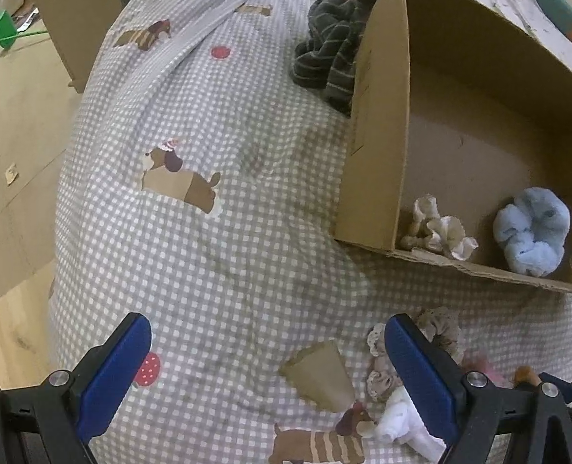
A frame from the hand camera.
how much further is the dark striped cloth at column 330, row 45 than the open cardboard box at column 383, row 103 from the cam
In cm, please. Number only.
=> 8.4
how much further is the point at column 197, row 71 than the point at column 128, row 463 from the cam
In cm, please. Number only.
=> 12.6
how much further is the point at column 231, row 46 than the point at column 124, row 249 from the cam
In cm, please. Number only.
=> 8.7
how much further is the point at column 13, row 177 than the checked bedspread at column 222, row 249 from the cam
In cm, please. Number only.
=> 50.6
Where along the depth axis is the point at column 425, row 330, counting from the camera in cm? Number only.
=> 18.3
